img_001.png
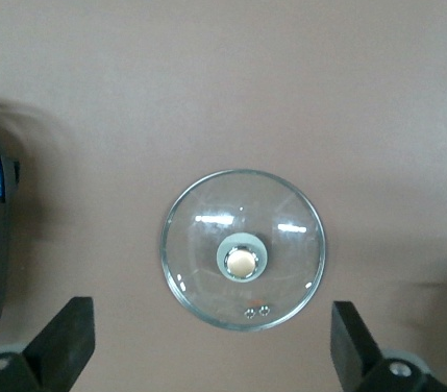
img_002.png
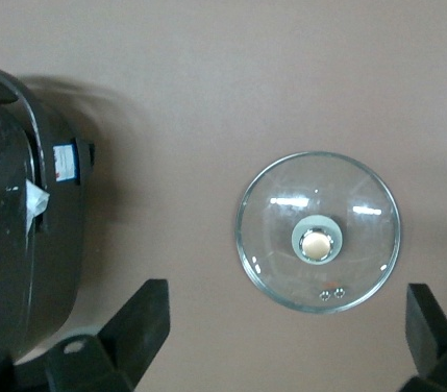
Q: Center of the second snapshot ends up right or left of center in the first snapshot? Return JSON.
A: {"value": "left"}
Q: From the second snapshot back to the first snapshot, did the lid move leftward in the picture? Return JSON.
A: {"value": "yes"}
